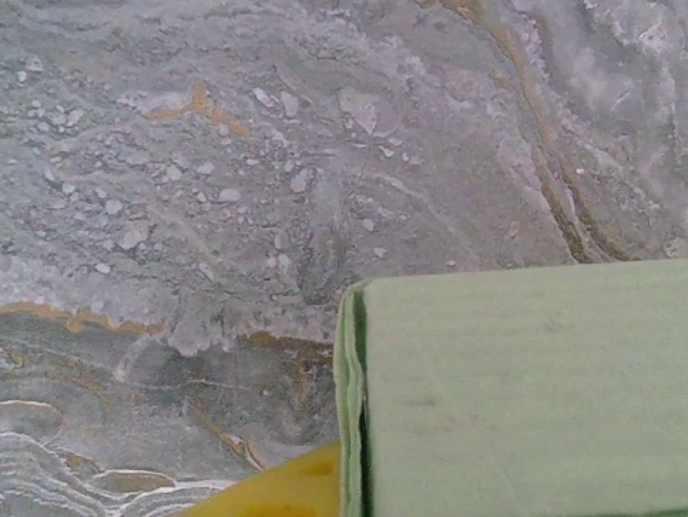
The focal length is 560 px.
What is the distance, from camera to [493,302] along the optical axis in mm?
68

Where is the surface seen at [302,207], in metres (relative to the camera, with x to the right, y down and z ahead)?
(-0.009, -0.012, 0.127)

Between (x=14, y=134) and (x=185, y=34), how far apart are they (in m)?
0.04

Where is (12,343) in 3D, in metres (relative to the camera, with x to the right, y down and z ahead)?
(-0.071, 0.018, 0.121)

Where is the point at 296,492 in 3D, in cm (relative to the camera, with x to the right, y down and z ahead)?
(-0.6, 3.1, 7.3)

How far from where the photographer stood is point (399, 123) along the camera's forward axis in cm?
12.8

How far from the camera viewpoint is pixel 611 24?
0.13 m

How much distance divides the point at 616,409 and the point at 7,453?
12.4cm

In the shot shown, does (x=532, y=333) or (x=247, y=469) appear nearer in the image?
(x=532, y=333)

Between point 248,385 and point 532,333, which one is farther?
point 248,385

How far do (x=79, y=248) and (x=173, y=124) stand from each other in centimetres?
3.3

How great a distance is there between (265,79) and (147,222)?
0.133ft

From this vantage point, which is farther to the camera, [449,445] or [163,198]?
[163,198]

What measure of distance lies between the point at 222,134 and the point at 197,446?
71 mm

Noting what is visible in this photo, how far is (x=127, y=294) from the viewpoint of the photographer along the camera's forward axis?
124mm

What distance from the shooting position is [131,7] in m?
0.12

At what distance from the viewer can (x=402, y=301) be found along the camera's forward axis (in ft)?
0.22

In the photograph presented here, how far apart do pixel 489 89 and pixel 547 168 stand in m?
0.02

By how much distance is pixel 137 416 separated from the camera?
0.13 m

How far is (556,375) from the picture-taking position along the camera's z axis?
63mm

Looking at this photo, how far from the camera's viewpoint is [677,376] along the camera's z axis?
62mm
